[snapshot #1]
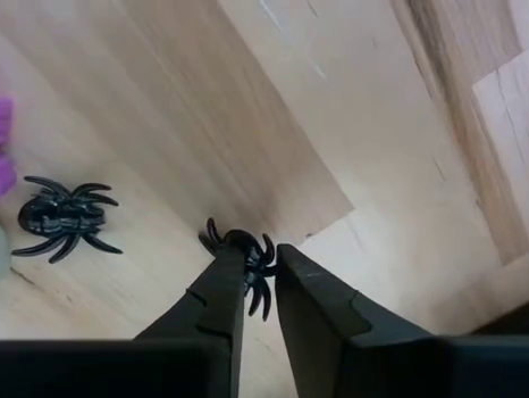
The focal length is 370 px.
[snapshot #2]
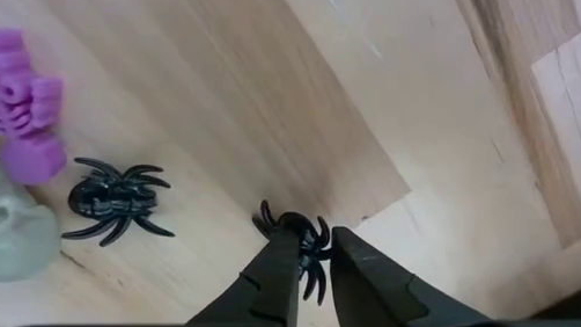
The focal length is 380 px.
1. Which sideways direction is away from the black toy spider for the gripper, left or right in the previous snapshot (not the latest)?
Right.
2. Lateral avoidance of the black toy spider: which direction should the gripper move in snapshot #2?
Right.
